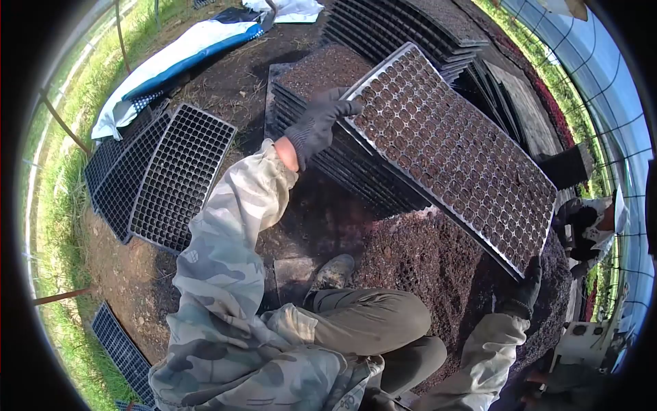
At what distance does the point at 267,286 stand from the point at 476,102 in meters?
1.287

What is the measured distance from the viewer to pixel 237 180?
257 mm

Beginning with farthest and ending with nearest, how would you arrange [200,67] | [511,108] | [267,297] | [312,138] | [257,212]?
1. [511,108]
2. [200,67]
3. [267,297]
4. [312,138]
5. [257,212]

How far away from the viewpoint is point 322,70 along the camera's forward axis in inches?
19.52

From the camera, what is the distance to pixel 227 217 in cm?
24.8

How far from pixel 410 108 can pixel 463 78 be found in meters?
0.931

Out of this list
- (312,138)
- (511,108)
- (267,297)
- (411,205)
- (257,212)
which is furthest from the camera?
(511,108)

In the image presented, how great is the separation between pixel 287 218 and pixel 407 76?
583mm

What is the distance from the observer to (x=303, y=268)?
701 millimetres

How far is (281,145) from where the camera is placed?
0.291m

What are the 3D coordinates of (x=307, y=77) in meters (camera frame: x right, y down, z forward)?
(-0.090, -0.347, 0.486)

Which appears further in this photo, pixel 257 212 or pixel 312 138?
pixel 312 138

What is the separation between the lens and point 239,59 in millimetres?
862

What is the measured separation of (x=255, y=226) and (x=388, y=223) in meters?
0.606

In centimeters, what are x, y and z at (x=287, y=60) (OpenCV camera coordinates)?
(-28.5, -78.0, 89.6)

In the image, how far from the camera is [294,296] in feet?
2.198

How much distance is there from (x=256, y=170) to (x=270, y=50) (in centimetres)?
111.1

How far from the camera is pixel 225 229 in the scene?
0.242 meters

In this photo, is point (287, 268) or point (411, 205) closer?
point (411, 205)

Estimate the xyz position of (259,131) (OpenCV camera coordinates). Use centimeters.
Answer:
(-34.0, -31.7, 79.4)

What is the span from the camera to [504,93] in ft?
3.500

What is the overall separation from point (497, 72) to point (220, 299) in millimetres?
2621

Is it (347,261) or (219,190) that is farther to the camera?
(347,261)
